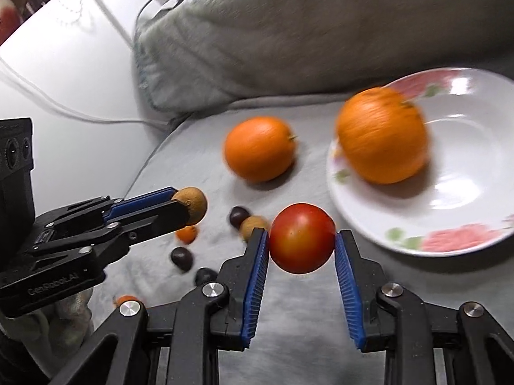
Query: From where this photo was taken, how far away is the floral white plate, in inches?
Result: Approximately 6.5 inches
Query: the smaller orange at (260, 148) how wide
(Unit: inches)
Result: Approximately 2.7 inches
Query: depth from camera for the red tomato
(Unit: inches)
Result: Approximately 4.6 inches
